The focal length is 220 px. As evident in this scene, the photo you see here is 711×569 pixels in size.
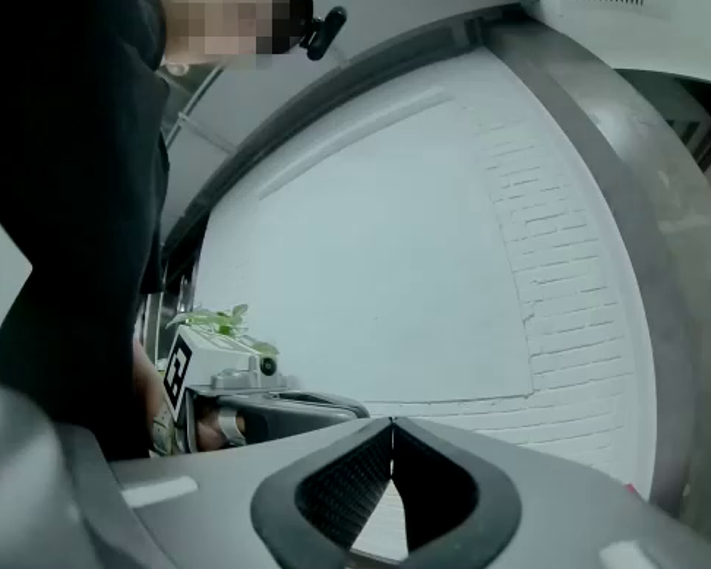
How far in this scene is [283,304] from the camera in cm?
138.3

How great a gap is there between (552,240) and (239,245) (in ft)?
7.33

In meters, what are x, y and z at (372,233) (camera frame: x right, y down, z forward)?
(0.081, -0.259, 1.117)

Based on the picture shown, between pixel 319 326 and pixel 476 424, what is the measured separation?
87.0 centimetres

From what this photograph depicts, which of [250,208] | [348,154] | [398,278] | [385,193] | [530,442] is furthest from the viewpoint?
[250,208]

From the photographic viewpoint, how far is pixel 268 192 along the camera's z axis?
1.89 meters

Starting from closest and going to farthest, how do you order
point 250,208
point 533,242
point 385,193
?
1. point 533,242
2. point 385,193
3. point 250,208

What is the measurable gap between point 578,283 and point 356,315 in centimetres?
94.0

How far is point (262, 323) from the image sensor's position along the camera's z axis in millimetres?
1469

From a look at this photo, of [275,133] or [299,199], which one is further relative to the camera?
[275,133]

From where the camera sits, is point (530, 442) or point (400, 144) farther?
point (400, 144)

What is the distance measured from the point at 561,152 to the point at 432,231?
28.30 inches

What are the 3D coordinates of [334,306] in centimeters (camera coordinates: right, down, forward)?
(-11.0, 11.1, 113.8)

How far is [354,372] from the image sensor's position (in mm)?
975

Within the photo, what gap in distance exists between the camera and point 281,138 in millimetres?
2140

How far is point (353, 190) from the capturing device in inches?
50.70

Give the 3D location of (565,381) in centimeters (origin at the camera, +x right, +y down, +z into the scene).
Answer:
(70.2, 31.4, 49.4)

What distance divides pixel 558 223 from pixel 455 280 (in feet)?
1.57

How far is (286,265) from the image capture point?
1.46 metres

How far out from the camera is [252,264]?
5.688ft

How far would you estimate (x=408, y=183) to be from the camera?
1077 millimetres

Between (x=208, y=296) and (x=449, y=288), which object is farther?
(x=208, y=296)

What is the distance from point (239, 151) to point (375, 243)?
218.1 cm
